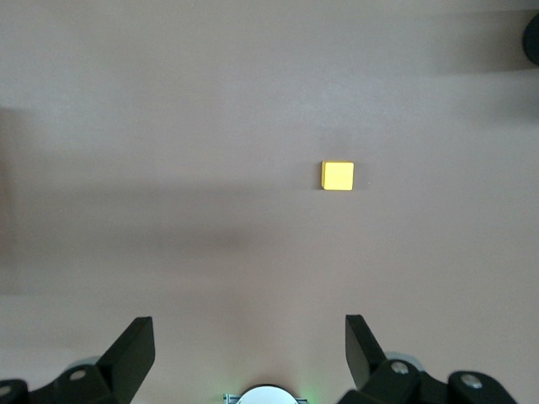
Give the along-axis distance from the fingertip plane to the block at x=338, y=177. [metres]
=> 0.425 metres
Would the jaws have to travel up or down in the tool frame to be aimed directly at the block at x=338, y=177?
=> up
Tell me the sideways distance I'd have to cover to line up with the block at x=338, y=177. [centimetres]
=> right: 13.3 centimetres
